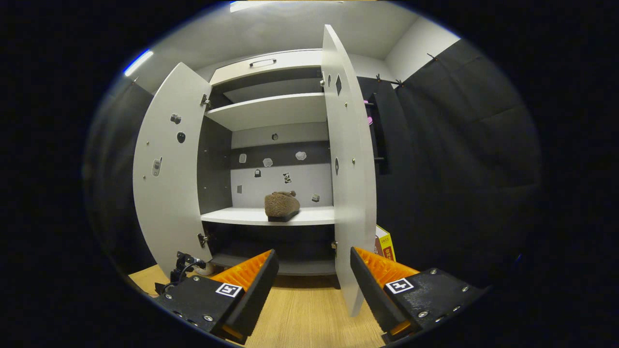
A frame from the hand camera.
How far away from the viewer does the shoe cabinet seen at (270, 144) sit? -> Approximately 73.4 centimetres.
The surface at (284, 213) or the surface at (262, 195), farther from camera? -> The surface at (262, 195).
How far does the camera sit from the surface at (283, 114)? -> Approximately 60.9 centimetres.
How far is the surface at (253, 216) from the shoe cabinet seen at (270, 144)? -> Approximately 41.7 centimetres.
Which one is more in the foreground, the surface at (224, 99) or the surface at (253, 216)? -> The surface at (253, 216).
